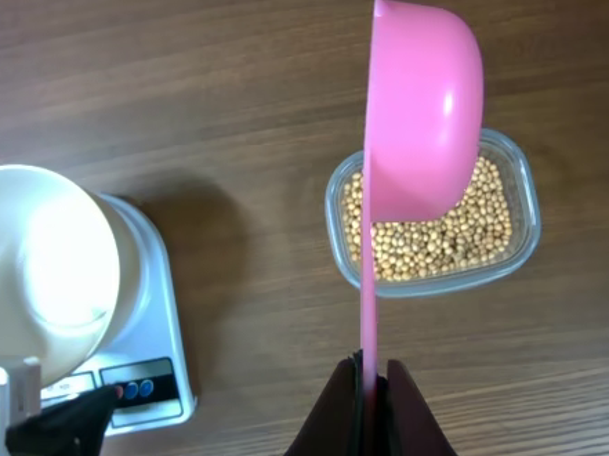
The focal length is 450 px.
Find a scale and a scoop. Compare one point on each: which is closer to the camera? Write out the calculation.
Scale: pixel (138, 364), depth ≈ 39.6 cm
Scoop: pixel (424, 75), depth ≈ 11.0 cm
Compare the depths: 11.0 < 39.6
Closer: scoop
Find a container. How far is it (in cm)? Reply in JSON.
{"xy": [497, 148], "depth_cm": 35.2}
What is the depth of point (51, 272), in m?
0.390
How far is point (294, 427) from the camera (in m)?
0.407
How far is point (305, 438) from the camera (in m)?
0.062
